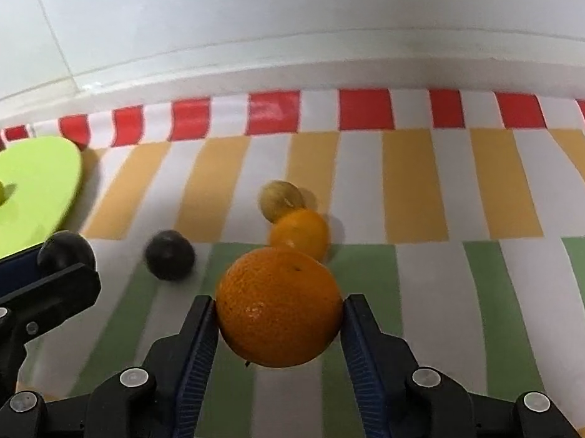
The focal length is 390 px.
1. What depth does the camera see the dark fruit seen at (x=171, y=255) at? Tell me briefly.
About 202 mm.
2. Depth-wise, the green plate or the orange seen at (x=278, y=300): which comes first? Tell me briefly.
The orange is nearer the lens.
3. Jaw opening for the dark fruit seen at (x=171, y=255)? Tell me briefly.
Just about 29 mm.
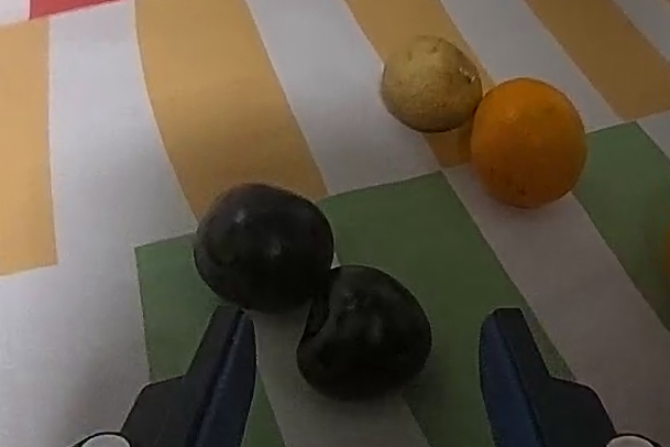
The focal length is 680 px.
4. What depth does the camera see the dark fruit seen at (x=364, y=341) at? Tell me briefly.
About 126 mm.
